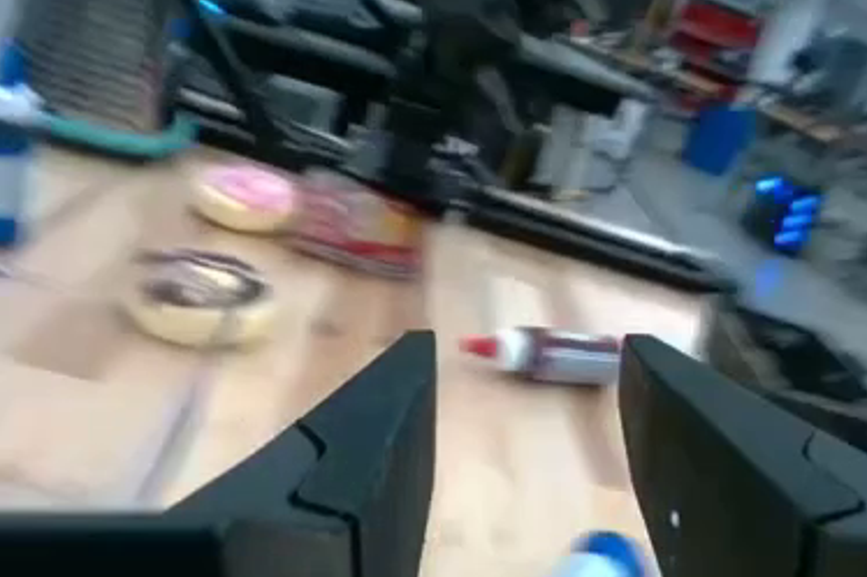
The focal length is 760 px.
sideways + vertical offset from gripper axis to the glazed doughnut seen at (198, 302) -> Left by 15.4 cm / down by 12.2 cm
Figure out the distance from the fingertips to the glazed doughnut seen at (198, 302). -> About 33.8 cm
